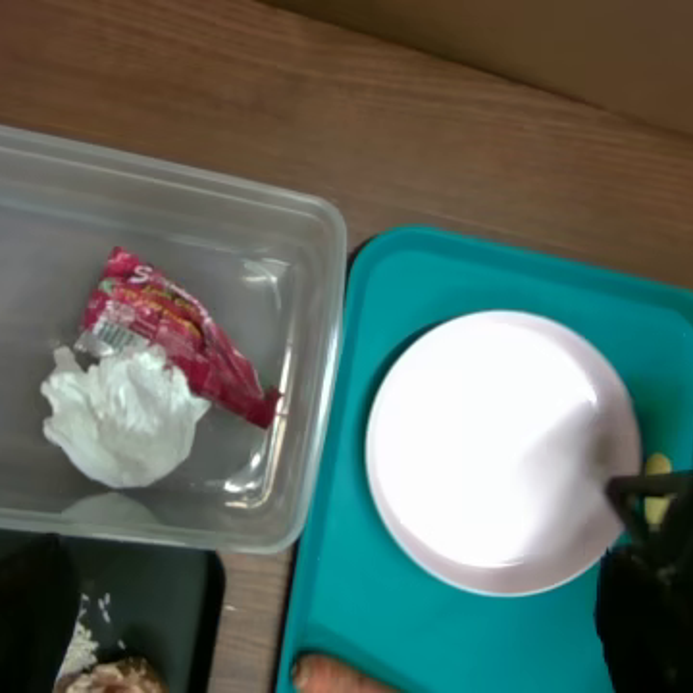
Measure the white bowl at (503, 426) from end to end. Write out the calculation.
Actual size: about 19.5 cm
Edges: (503, 312), (503, 593)
Apparent size = 593 - 312 = 281 px
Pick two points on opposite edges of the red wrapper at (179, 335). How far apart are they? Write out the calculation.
Actual size: about 10.7 cm
Edges: (93, 295), (253, 370)
Apparent size = sqrt((253 - 93)^2 + (370 - 295)^2) = 177 px
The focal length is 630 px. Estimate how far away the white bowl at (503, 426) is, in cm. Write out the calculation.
Depth = focal length * actual size / apparent size = 630 * 19.5 / 281 = 43.7 cm
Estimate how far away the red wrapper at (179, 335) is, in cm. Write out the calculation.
Depth = focal length * actual size / apparent size = 630 * 10.7 / 177 = 38.1 cm
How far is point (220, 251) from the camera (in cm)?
41.6
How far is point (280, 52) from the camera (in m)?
0.445
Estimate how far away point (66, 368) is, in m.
0.365
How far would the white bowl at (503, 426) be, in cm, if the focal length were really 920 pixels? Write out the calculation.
Depth = focal length * actual size / apparent size = 920 * 19.5 / 281 = 63.8 cm
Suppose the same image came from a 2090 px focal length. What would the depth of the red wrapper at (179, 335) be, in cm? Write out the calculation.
Depth = focal length * actual size / apparent size = 2090 * 10.7 / 177 = 126.3 cm
